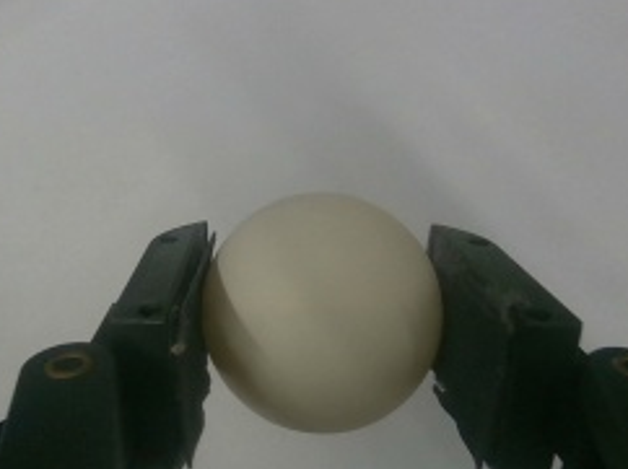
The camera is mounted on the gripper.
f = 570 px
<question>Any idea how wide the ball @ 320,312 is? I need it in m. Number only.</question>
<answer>0.038</answer>
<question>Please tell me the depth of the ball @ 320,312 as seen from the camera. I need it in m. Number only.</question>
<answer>0.084</answer>
